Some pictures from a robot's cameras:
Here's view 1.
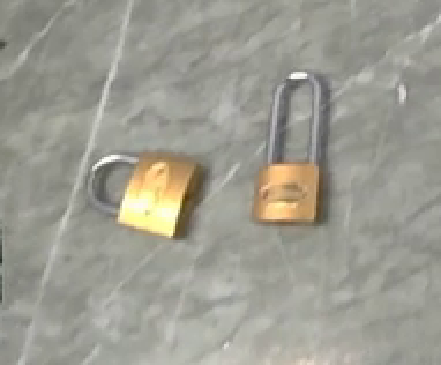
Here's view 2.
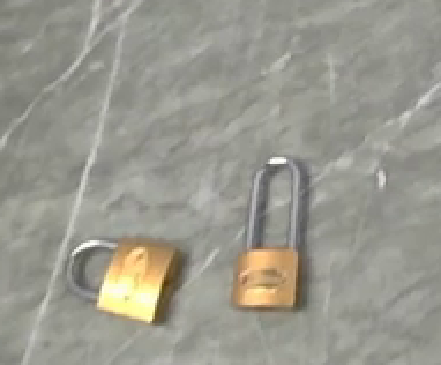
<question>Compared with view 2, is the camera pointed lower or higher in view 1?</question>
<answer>Lower</answer>
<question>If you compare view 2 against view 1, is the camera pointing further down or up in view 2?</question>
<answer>Up</answer>
